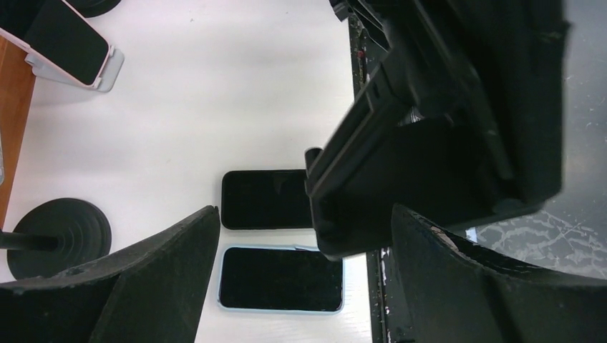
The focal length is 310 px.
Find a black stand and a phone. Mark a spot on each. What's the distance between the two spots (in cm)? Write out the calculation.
Black stand: pixel (59, 239), depth ≈ 36.4 cm
Phone: pixel (277, 279), depth ≈ 36.9 cm
Offset in the image plane ≈ 26.3 cm
Depth offset = 36.9 − 36.4 = 0.5 cm
Straight-line distance = √(offset in the image plane² + depth offset²) = √(26.3² + 0.5²) = 26.3 cm
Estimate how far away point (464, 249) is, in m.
0.089
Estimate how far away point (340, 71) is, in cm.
45.0
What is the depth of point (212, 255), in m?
0.137
